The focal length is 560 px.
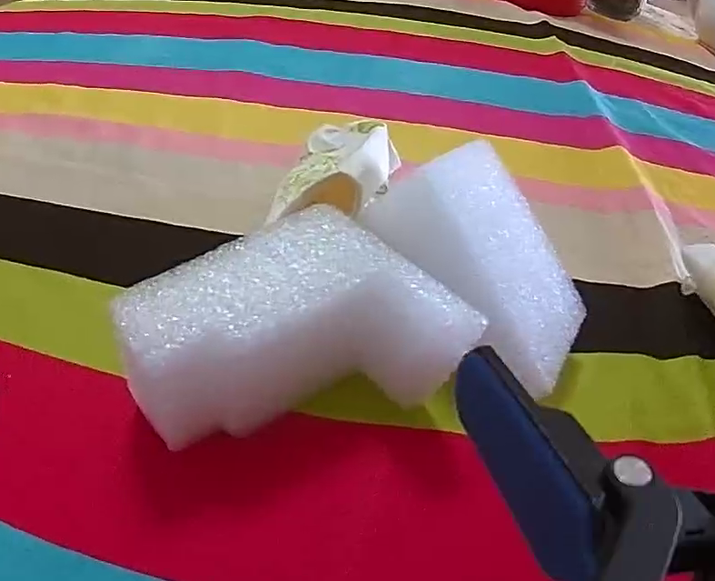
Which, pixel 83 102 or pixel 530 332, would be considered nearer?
pixel 530 332

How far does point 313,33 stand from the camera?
1.453 feet

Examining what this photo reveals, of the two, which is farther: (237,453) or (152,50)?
(152,50)

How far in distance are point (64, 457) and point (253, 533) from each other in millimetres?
65

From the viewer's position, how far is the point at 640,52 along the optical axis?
53.1cm

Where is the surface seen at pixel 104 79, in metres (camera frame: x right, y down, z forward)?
(-0.176, -0.147, 0.345)

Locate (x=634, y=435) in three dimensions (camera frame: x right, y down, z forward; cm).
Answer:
(10.9, 5.8, 19.3)

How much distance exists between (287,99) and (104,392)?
237mm

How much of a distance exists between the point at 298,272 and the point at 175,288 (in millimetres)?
35

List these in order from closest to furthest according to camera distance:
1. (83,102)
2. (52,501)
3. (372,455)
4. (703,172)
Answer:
(52,501) < (372,455) < (83,102) < (703,172)

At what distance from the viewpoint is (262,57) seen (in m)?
0.393

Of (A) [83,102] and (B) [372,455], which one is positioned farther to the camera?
(A) [83,102]

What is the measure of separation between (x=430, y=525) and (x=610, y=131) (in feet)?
1.021

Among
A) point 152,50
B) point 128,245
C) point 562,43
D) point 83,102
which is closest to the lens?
point 128,245

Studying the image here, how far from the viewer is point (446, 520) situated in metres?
0.165

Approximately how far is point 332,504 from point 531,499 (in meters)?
0.086

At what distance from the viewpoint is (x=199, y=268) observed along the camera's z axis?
15.5 centimetres

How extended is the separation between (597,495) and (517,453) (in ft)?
0.068

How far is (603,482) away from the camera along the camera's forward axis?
8.2 cm

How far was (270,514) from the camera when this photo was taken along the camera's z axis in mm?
159

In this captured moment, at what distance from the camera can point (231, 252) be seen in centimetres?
16.1

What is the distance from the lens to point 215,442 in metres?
0.173

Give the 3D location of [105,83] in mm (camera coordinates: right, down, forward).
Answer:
(-173, -143, 343)
